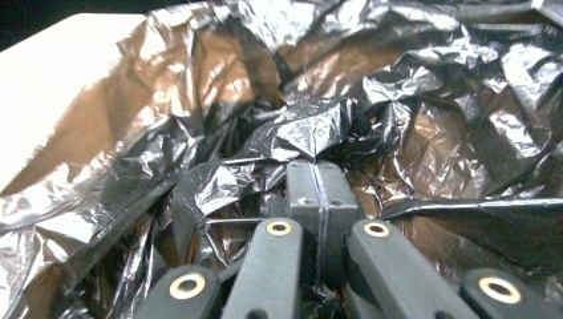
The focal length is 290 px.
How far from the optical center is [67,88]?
416mm

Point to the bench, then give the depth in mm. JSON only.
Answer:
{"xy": [59, 80], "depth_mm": 439}

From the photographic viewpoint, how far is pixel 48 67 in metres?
0.481

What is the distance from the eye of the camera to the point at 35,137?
0.343 metres

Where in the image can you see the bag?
[413,100]

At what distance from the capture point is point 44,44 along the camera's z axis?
563 mm

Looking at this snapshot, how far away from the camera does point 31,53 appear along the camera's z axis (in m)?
0.541

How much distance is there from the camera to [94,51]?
19.46 inches

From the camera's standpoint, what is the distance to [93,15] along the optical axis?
63.9 cm

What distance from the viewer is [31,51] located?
1.799 feet
